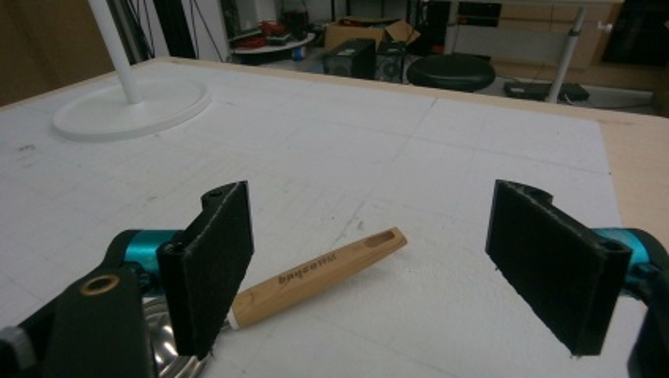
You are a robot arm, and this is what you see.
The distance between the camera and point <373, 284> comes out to 231 millimetres.
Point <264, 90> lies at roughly 544 millimetres from the camera.
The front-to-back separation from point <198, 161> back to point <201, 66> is 297 millimetres.
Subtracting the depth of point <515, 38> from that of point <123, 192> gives -1409 millimetres.
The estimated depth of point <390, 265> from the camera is 243 millimetres.
